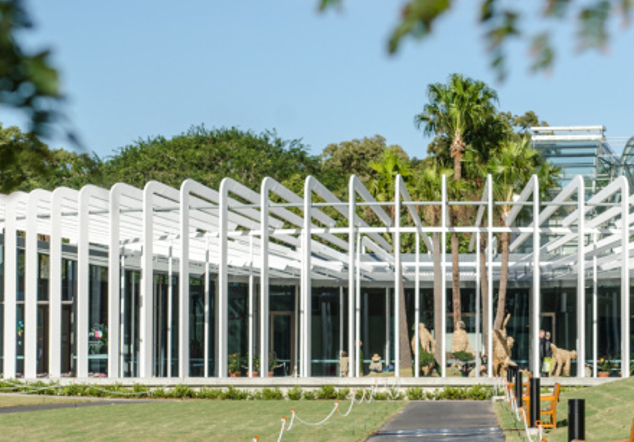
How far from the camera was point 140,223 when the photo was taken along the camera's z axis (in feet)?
126

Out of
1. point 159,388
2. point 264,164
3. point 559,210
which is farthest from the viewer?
point 264,164

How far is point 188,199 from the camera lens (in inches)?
1285

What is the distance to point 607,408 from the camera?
21440mm

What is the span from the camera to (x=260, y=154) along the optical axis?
7019cm

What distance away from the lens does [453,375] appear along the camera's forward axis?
117 ft

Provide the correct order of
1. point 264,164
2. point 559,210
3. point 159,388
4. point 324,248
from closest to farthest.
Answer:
point 159,388 → point 324,248 → point 559,210 → point 264,164

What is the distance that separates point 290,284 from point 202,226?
7.86m

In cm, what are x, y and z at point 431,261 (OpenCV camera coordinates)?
(440, 155, 4334)

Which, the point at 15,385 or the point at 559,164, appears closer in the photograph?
the point at 15,385

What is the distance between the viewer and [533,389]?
17.4m

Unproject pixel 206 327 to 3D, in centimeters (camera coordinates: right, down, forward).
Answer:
(-336, 327, 3478)

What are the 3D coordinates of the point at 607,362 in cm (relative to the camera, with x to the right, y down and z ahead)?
(1031, 500, 3961)

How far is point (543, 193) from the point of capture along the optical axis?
45.9m

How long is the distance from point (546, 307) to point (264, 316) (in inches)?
625

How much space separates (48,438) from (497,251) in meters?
26.6

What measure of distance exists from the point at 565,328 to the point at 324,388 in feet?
56.0

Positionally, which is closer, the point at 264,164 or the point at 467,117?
the point at 467,117

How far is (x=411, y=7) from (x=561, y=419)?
1840cm

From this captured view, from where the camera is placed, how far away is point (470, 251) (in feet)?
154

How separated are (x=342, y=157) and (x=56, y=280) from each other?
41.7 metres

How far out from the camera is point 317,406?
26049mm

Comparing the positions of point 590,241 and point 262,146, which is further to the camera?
point 262,146
